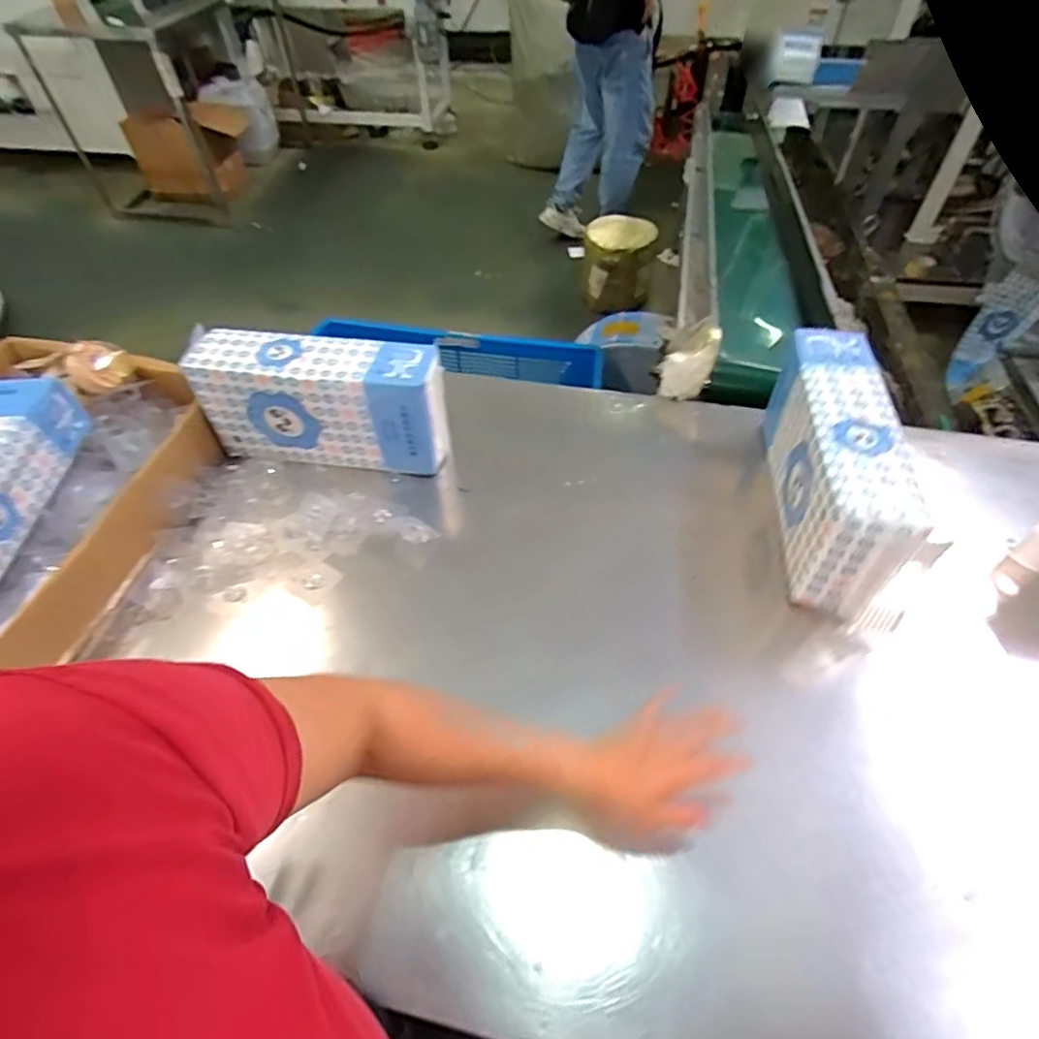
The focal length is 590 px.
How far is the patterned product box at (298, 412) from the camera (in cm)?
81.1
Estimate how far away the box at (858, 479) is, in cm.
71.5
